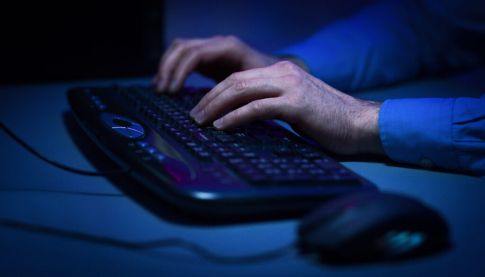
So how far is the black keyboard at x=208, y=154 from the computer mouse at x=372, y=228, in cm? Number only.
19.1

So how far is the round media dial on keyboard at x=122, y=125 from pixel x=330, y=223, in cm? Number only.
29.5

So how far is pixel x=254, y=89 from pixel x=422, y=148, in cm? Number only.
19.2

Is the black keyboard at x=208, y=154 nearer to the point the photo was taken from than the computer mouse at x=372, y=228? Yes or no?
No

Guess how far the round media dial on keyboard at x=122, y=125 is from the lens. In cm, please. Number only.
73.5

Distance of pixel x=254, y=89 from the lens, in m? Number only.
0.745

